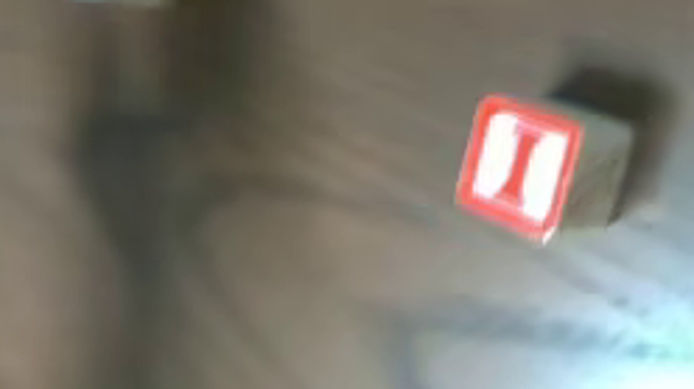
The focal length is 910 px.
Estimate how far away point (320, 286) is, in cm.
31.3
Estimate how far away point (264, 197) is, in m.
0.334
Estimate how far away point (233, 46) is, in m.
0.349
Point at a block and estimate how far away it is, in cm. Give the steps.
Position in the image: (547, 160)
Edge pixels: (525, 237), (561, 105)
Apparent size = √((561 - 525)² + (237 - 105)²) = 137 px
True size ≈ 3.4 cm
Depth = focal length · true size / apparent size = 910 · 3.4 / 137 = 22.6 cm
